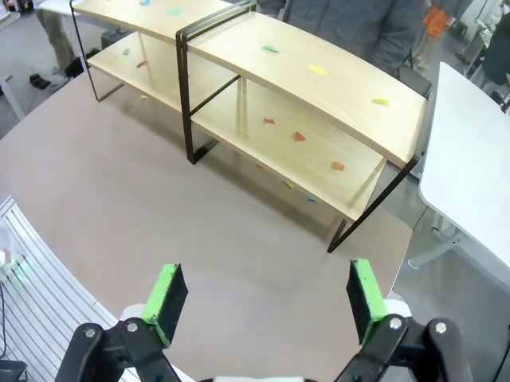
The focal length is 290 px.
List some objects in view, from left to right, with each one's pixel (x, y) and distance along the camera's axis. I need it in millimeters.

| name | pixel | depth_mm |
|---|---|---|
| black shoe | [37, 80] | 2085 |
| ribbed metal panel | [45, 304] | 599 |
| yellow paper piece | [319, 70] | 428 |
| orange paper piece | [336, 165] | 564 |
| white table | [465, 179] | 839 |

